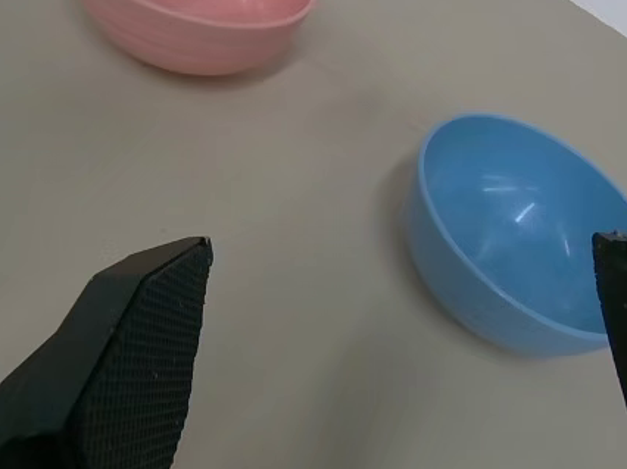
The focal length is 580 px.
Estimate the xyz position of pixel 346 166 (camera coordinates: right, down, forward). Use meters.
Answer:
(0.017, -0.035, 0.301)

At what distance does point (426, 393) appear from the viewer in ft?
0.763

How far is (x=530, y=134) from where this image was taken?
291mm

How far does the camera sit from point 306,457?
0.657 ft

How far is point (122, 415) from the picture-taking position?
6.9 cm

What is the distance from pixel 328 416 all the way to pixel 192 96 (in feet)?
0.553

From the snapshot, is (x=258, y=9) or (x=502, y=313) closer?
(x=502, y=313)

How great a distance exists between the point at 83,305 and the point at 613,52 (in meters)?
0.669

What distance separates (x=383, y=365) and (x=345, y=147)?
125 mm

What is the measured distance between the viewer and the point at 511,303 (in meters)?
0.205

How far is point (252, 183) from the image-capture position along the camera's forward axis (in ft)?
0.887

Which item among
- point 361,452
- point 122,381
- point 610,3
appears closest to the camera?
point 122,381

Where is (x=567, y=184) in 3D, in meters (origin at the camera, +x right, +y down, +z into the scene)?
(0.132, -0.026, 0.292)

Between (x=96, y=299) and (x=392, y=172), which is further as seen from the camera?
(x=392, y=172)

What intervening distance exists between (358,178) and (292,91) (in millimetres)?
67

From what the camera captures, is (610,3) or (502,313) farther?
(610,3)

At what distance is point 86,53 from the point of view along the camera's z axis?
0.283m

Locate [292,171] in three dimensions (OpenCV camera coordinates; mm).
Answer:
(-10, -31, 284)

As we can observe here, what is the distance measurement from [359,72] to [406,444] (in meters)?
0.232

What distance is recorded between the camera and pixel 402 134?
33.7cm

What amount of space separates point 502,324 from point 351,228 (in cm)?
8.6

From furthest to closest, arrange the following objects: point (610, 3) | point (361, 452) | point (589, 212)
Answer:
point (610, 3)
point (589, 212)
point (361, 452)

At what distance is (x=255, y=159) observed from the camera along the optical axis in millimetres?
281
